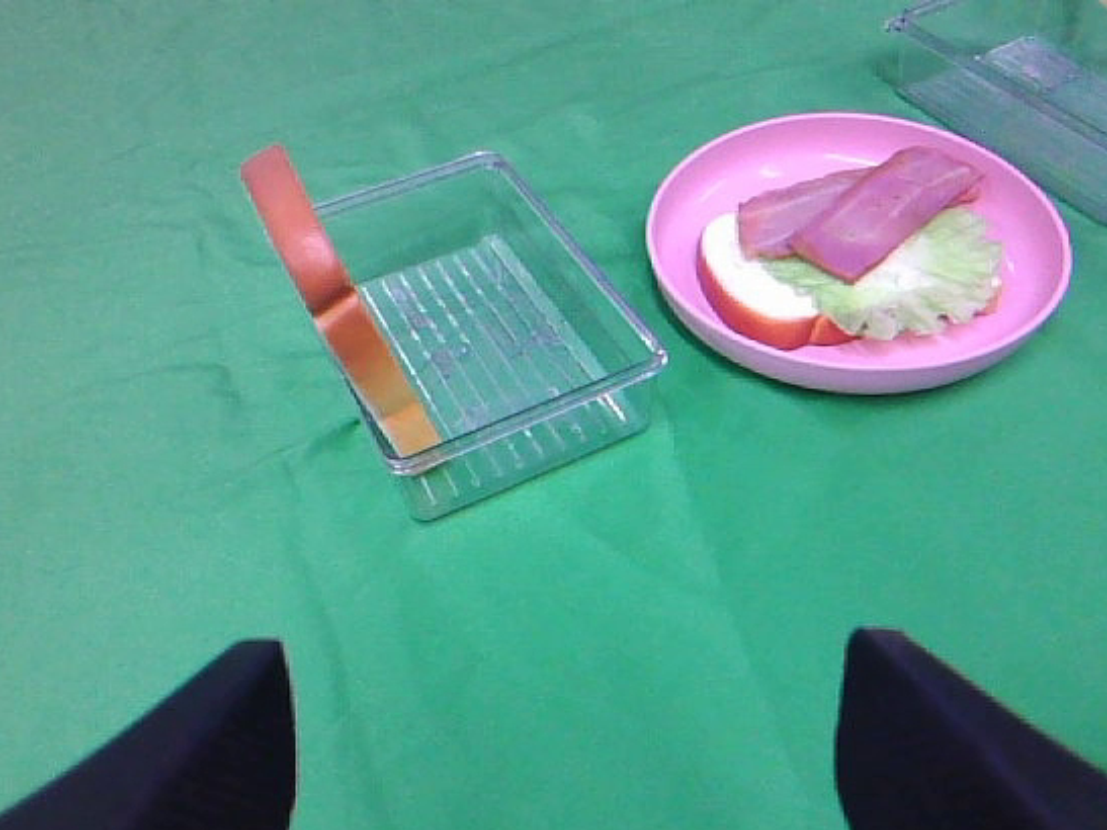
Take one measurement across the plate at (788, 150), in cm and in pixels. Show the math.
Actual size ~ 20.8 cm
Edges: (645, 234), (1069, 272)
Size in the image = sqrt((1069 - 645)**2 + (272 - 234)**2) = 426 px
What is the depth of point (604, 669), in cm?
39.3
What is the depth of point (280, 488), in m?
0.462
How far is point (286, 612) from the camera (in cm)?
41.8
